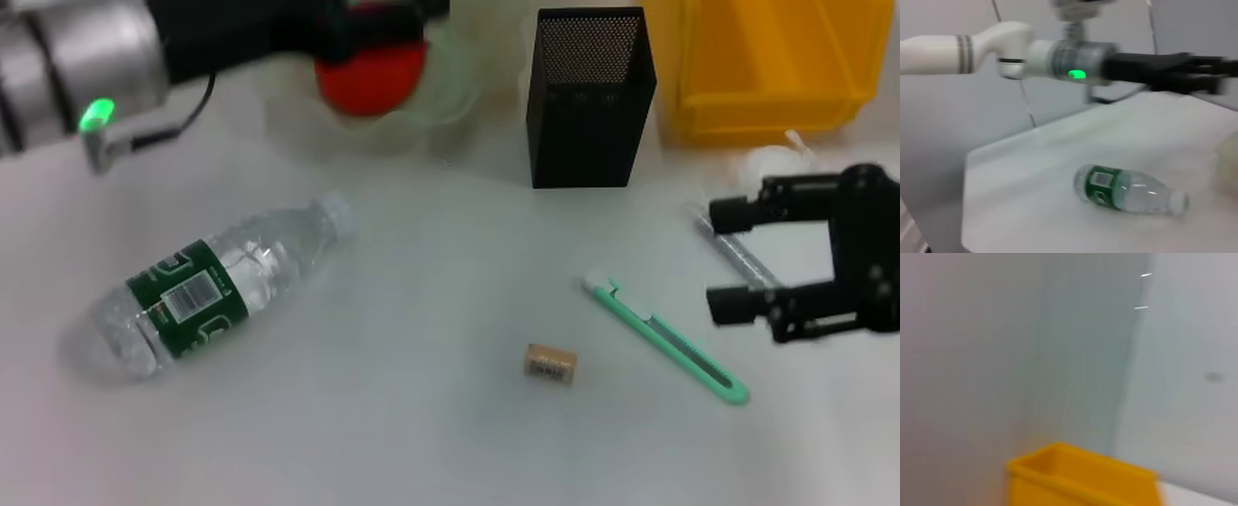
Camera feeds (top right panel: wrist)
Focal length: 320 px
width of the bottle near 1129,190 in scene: 2.4 inches.
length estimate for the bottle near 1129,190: 7.1 inches.
